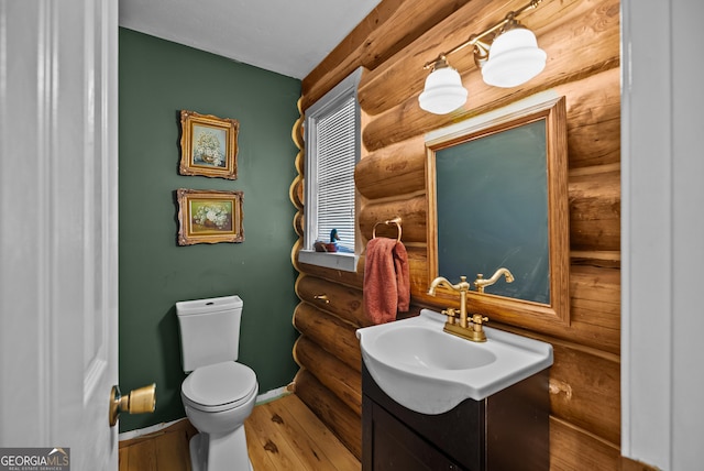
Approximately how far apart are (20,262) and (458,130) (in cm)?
142

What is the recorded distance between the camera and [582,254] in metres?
0.99

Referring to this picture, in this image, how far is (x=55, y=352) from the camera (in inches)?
12.3

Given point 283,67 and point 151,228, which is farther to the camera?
point 283,67

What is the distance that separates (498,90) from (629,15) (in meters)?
0.81

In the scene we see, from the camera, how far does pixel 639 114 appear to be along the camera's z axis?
1.45 feet

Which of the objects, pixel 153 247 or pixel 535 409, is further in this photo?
pixel 153 247

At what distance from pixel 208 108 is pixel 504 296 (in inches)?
93.8

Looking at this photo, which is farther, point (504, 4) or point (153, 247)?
point (153, 247)

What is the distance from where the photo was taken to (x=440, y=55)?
128 cm

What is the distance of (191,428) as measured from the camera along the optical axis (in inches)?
84.6

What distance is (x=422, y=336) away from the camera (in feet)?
4.36

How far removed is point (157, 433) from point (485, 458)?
90.1 inches

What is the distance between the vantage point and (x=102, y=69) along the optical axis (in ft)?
1.82

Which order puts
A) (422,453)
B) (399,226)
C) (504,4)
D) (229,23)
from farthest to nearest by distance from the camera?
1. (229,23)
2. (399,226)
3. (504,4)
4. (422,453)

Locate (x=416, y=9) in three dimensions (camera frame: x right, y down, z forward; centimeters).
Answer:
(34, -118, 152)

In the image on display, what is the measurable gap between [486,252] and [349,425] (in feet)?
4.91

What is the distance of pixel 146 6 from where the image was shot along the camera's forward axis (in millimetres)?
1808

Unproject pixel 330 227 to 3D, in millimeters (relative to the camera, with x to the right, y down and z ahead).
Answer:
(-182, -70, 2469)

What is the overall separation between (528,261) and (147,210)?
7.66ft

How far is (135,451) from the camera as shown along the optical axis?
75.3 inches

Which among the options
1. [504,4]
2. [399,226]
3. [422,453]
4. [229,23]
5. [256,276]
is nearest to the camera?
[422,453]

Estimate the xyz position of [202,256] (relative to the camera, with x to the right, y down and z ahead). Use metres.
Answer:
(-1.15, 0.17, 2.25)
